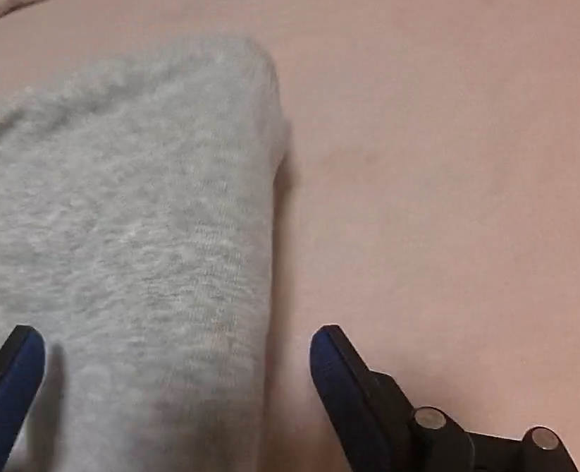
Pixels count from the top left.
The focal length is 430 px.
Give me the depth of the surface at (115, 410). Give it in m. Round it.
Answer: 0.10 metres
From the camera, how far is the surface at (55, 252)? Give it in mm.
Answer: 129 millimetres
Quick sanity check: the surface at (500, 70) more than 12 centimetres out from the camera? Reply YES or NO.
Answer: YES
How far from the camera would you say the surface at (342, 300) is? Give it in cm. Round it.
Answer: 17 centimetres
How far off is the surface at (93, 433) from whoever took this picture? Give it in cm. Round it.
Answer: 9 centimetres
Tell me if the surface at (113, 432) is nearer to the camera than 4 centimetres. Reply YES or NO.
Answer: NO
